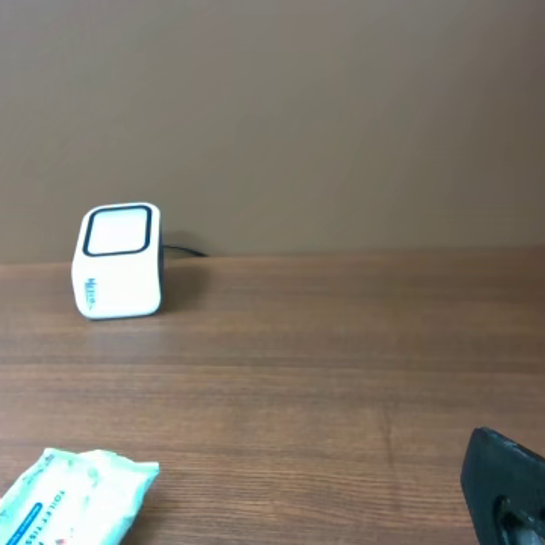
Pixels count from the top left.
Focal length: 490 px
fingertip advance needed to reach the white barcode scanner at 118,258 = 39.5 cm
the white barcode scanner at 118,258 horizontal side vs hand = Left
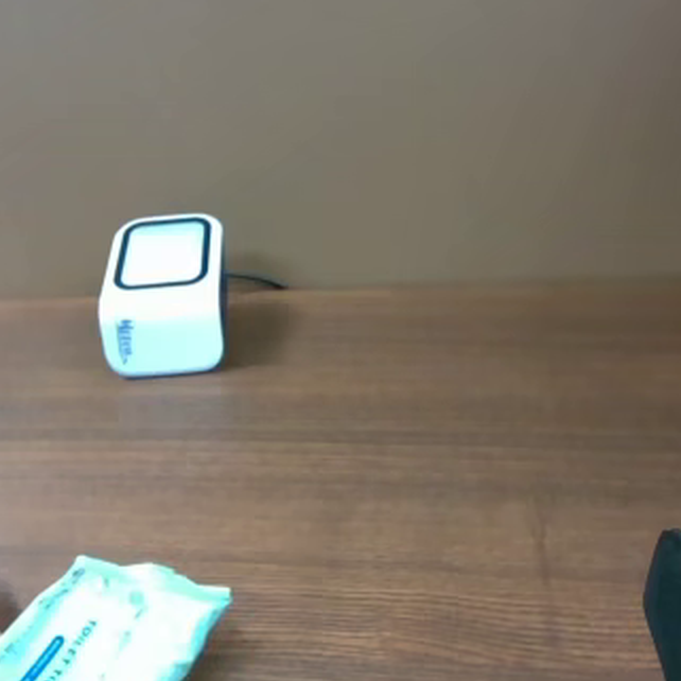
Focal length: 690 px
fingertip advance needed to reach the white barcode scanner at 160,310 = 38.1 cm
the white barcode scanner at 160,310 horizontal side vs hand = Left
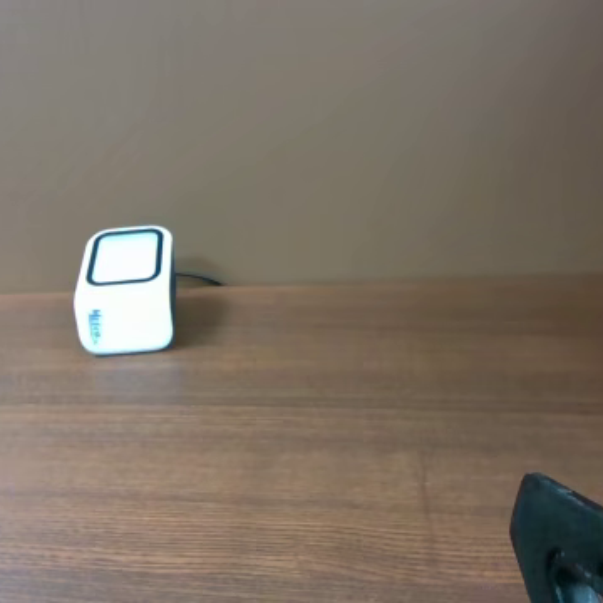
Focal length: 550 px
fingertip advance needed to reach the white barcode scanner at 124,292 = 38.7 cm
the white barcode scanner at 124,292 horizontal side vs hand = Left
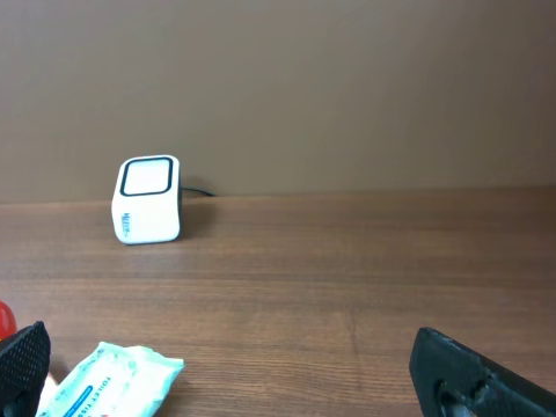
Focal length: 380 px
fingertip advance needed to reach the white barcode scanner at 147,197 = 39.5 cm
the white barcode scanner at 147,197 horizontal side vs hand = Left
